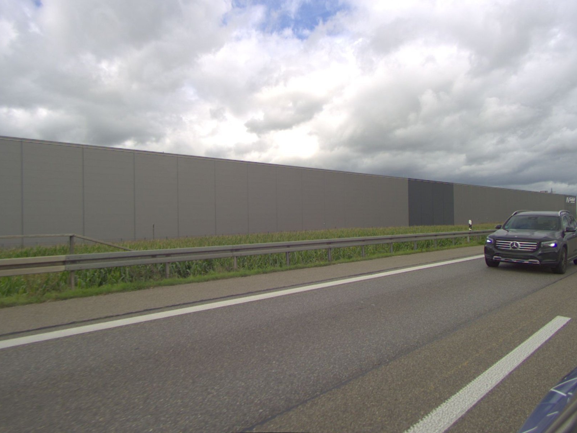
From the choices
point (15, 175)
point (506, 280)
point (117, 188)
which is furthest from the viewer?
point (117, 188)

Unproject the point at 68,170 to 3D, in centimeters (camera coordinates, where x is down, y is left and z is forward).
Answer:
(-634, 3178, 5038)

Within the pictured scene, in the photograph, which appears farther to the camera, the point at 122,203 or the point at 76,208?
the point at 122,203

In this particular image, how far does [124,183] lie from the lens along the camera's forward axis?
55471 millimetres

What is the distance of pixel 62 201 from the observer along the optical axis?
49858mm

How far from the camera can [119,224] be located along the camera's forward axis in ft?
180

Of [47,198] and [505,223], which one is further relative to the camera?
[47,198]

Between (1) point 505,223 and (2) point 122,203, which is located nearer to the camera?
(1) point 505,223

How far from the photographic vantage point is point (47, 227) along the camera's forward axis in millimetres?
48648

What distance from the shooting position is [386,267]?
10.3m

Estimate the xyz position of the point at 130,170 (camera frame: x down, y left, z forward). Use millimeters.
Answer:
(-7035, 25243, 56016)

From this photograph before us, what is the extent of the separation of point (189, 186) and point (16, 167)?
2495 centimetres

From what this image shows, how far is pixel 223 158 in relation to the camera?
67.3 m

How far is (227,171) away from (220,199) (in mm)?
5416

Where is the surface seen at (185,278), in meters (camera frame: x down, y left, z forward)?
(2.57, 4.50, 15.40)

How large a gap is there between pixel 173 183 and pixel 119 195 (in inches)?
358

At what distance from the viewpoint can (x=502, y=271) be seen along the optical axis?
9757mm

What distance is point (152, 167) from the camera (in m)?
58.4

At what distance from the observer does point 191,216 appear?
206 ft

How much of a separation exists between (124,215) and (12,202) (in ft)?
47.2

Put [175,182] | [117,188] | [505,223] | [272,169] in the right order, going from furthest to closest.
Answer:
[272,169] → [175,182] → [117,188] → [505,223]

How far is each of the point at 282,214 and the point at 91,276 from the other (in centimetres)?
6390

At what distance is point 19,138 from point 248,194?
37661 millimetres
